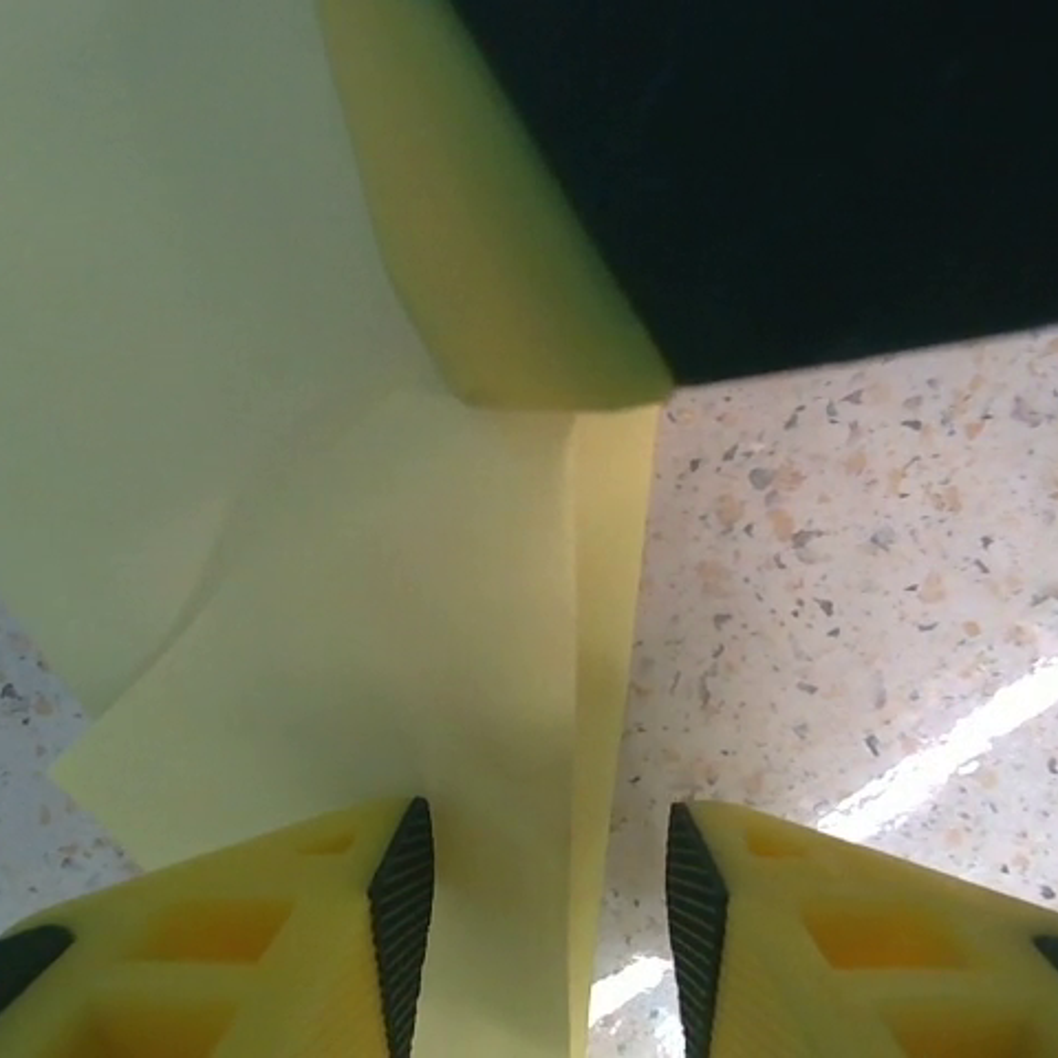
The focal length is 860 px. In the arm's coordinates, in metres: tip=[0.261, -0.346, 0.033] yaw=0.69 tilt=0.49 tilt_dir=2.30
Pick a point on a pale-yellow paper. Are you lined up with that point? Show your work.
Pale-yellow paper: pixel (331, 585)
Where the gripper would land: (551, 790)
Gap right in the picture ≈ -0.029 m
Gap up in the picture ≈ 0.026 m
Picture right, in the arm's axes = (cos(yaw), sin(yaw)) = (cos(0.69), sin(0.69)) = (0.771, 0.637)
Picture up, in the arm's axes = (-sin(yaw), cos(yaw)) = (-0.637, 0.771)
Move = gap right × picture right + gap up × picture up = -0.029 × (0.771, 0.637) + 0.026 × (-0.637, 0.771) = (-0.039, 0.002) m
Goal = tip + move = (0.261, -0.346) + (-0.039, 0.002) = (0.222, -0.344) m
Distance to move = √((-0.039)² + 0.002²) = 0.039 m
Lined up (within 0.02 m)? 0.039 ≥ 0.02, so no
